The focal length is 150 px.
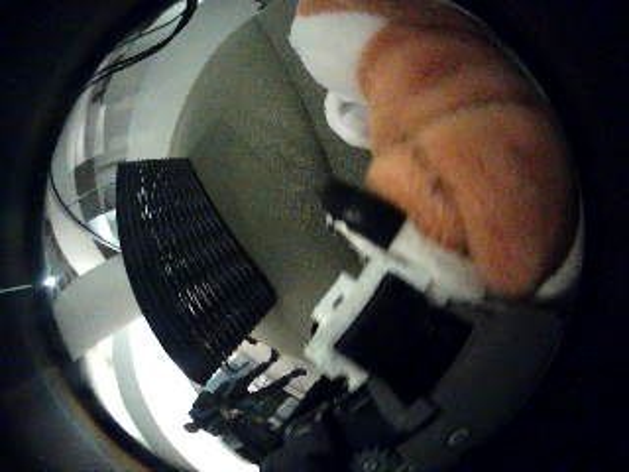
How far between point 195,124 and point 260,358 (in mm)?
3813

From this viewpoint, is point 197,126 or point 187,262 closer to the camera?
point 187,262

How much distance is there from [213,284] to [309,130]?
0.181m

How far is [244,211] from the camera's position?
181mm

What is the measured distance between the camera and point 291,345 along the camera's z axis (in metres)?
0.261

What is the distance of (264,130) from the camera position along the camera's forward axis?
130 millimetres

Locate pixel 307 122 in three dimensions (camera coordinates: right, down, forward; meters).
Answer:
(-0.005, -0.094, 0.108)

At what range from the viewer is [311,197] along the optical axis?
13.0 centimetres

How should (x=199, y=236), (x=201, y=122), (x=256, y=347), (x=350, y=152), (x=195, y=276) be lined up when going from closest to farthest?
1. (x=350, y=152)
2. (x=195, y=276)
3. (x=199, y=236)
4. (x=201, y=122)
5. (x=256, y=347)

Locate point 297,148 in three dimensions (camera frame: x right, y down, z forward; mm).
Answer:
(-14, -75, 120)

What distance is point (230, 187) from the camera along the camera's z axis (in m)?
0.182

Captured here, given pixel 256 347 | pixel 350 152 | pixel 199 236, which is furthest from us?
pixel 256 347

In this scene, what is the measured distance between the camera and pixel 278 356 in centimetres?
166.6

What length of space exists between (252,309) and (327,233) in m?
0.123

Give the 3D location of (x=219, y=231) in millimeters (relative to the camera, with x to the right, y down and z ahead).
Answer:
(-128, -3, 180)

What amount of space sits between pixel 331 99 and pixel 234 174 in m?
0.155

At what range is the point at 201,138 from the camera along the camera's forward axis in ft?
0.635

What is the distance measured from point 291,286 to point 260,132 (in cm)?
18.4

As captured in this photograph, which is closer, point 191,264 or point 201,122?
point 191,264

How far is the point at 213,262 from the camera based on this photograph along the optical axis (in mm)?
152

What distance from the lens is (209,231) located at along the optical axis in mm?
170

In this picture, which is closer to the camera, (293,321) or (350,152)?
(350,152)

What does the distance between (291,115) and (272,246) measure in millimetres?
143
